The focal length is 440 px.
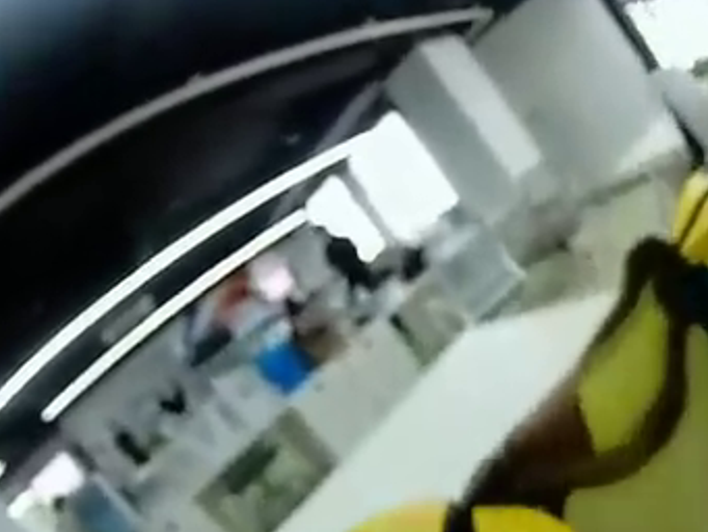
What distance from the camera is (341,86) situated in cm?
458.1

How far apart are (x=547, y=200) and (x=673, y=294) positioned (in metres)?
3.577

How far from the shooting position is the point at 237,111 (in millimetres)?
3842

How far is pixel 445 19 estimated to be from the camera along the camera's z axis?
4.070 m

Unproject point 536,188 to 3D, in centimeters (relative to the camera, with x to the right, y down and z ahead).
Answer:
(170.8, -77.7, 392.5)

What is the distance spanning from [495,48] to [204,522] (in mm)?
5584

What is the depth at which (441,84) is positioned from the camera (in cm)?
428.6

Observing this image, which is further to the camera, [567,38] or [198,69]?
[567,38]

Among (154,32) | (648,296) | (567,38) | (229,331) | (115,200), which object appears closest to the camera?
(648,296)

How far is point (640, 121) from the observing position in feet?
13.195

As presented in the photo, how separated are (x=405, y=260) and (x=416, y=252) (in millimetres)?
102

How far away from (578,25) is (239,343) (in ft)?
20.909

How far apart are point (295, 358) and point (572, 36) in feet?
14.634

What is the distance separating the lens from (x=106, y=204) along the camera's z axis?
359.9 cm

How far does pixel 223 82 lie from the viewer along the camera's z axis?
2776 millimetres

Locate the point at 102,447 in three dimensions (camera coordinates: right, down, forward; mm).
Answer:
(-4325, 2735, 6000)

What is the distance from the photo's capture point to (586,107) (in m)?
4.417

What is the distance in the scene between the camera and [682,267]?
170 mm

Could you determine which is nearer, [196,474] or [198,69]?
[196,474]

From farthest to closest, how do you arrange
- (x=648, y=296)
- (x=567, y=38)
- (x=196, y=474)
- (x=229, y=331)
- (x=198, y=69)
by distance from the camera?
1. (x=229, y=331)
2. (x=567, y=38)
3. (x=198, y=69)
4. (x=196, y=474)
5. (x=648, y=296)

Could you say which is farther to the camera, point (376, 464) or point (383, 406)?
point (383, 406)

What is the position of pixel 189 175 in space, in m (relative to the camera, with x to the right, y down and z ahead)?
(-1.709, -0.934, 4.269)

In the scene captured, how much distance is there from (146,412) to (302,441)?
501.3cm
